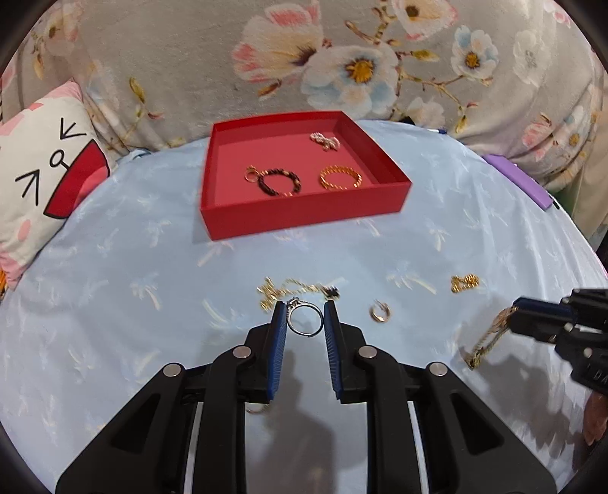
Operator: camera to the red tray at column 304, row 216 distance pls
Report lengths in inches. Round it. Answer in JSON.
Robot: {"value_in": 10}
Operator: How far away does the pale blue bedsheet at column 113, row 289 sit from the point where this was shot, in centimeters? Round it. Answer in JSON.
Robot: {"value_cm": 19}
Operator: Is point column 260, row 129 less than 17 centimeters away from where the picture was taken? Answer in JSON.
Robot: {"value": false}
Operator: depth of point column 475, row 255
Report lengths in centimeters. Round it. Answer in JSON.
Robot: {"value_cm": 24}
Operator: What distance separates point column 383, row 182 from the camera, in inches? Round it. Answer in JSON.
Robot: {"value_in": 12}
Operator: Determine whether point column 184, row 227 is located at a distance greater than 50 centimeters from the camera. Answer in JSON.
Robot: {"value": false}
